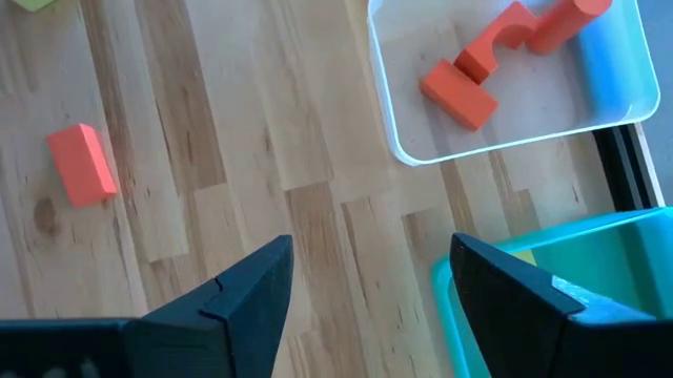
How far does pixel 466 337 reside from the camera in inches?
11.43

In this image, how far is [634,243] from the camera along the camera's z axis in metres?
0.285

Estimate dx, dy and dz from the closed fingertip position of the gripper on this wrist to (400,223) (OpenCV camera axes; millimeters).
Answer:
(39, 10, 185)

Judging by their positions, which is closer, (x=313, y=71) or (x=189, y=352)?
(x=189, y=352)

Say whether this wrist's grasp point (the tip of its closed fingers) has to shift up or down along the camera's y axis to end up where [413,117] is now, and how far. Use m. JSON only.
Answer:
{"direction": "up", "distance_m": 0.083}

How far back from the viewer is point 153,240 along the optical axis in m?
0.284

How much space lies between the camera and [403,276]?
29.3 centimetres

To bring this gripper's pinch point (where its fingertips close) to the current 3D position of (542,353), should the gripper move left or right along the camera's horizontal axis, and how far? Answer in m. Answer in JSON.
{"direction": "right", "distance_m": 0.027}

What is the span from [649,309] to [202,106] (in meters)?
0.418

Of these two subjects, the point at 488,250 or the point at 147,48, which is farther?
the point at 147,48

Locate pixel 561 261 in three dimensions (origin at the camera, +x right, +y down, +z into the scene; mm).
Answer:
(190, 63, 294)

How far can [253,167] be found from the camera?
11.43 inches

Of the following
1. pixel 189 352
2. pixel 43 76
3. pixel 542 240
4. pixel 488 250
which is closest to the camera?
pixel 189 352

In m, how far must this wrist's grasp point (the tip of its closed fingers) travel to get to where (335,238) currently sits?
0.184

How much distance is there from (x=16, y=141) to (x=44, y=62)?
0.233 ft

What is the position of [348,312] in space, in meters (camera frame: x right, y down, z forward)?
(0.005, 0.104, 0.289)

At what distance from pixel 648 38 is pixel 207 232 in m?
0.402

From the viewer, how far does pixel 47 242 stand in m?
0.280

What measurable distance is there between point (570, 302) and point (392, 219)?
9.12 inches

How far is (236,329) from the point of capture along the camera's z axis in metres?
0.063

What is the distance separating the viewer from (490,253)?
0.289ft

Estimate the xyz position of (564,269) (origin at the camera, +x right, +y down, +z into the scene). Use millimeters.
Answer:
(193, 69, 294)

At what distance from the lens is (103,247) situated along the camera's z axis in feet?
0.925

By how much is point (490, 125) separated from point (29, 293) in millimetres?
415

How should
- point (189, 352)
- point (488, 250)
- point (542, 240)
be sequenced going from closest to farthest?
point (189, 352)
point (488, 250)
point (542, 240)

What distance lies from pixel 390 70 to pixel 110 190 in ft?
0.841
